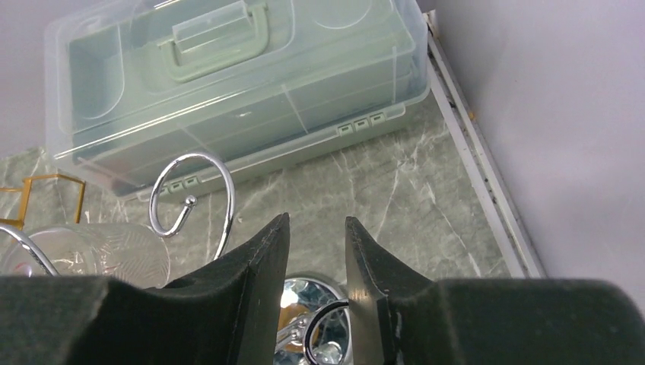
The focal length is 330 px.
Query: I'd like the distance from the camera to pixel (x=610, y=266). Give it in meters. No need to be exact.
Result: 0.33 m
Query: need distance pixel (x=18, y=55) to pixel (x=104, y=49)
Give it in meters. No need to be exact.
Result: 0.18 m
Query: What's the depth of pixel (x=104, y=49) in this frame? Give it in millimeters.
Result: 359 mm
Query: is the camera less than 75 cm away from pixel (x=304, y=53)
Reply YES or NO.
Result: YES
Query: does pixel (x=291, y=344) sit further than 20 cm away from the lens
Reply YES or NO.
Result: YES
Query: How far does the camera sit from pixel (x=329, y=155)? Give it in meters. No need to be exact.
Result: 0.51 m
